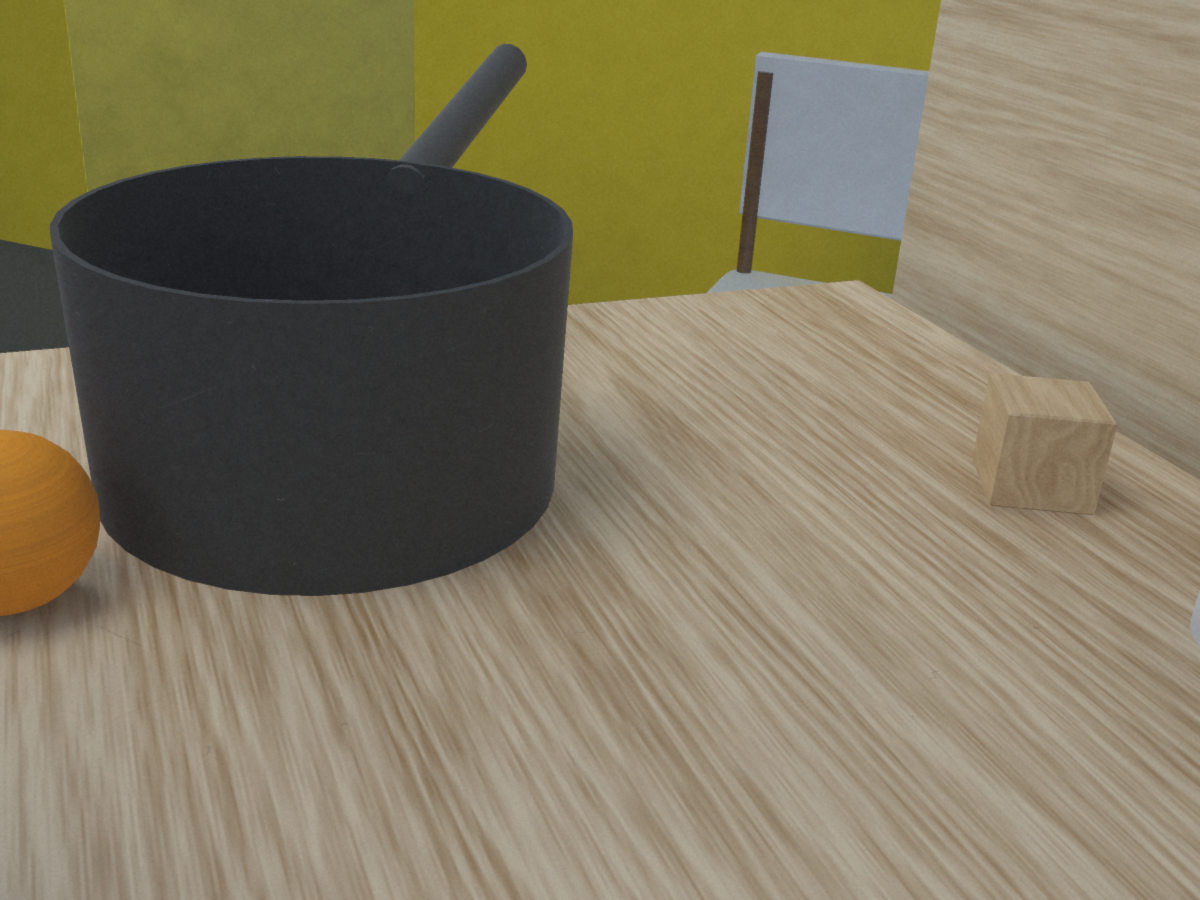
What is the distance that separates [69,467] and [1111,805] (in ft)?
1.178

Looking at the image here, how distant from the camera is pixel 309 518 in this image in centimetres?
45.6

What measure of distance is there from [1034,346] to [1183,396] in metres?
0.112

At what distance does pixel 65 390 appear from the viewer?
2.034 feet

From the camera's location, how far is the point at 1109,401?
2.296ft

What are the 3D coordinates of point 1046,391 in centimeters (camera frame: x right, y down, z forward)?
(19.9, -2.6, 56.9)

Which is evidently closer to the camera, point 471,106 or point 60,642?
point 60,642

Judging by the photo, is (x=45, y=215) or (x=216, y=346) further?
(x=45, y=215)

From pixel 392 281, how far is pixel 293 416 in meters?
0.193

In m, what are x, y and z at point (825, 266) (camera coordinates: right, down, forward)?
(0.503, -0.409, 2.851)

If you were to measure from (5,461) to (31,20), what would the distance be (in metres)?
3.427

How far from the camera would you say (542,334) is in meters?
0.485

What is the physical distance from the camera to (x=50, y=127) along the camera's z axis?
3500mm

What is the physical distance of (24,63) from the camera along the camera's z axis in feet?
11.306

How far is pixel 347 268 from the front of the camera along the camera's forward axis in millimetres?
615

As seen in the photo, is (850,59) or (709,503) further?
(850,59)

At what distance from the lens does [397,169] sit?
0.592 meters

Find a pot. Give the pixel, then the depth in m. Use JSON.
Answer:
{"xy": [320, 389], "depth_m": 0.434}
